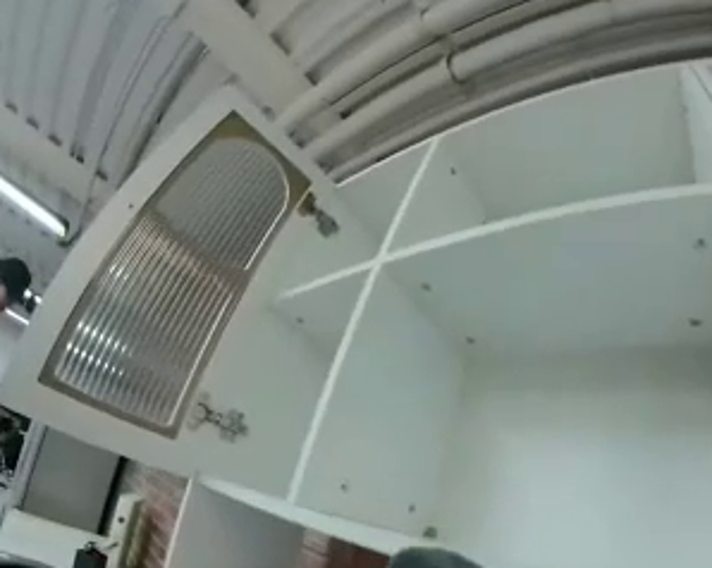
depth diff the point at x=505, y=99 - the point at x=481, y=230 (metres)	0.778
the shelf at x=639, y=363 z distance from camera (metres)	0.376
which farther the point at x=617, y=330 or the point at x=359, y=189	point at x=359, y=189
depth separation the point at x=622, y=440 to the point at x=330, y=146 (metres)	1.235
